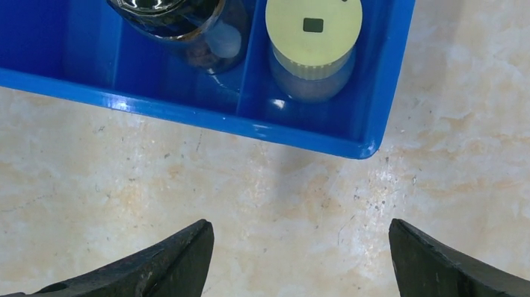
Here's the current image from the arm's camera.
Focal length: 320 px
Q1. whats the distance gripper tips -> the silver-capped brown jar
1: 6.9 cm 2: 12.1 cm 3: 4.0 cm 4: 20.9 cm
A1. 2

